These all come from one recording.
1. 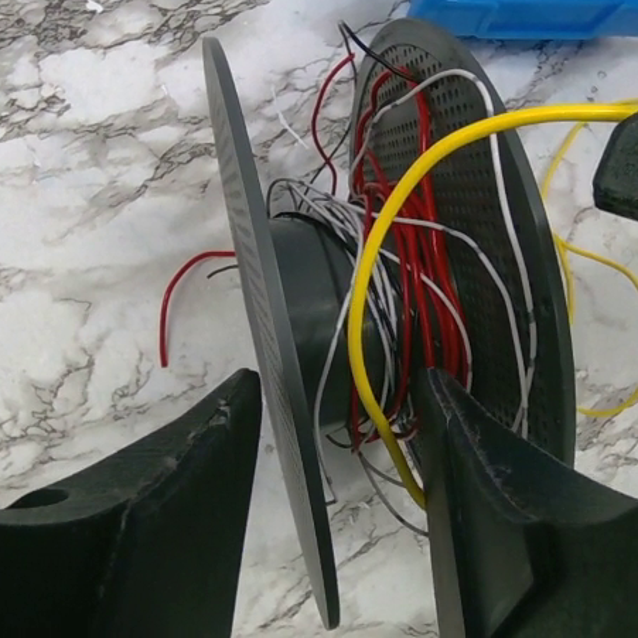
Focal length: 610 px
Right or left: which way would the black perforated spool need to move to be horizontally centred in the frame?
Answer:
Left.
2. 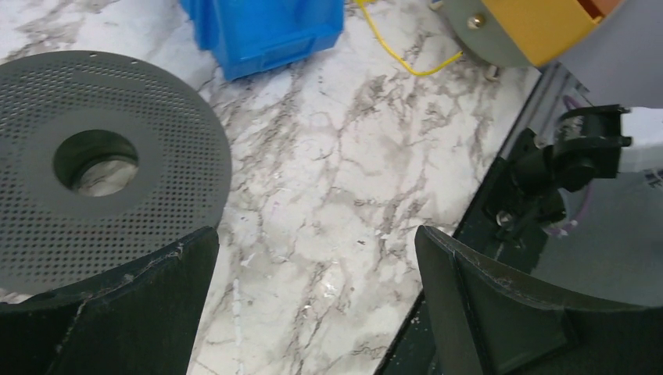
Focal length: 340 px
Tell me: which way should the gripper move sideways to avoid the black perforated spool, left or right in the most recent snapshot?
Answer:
Right.
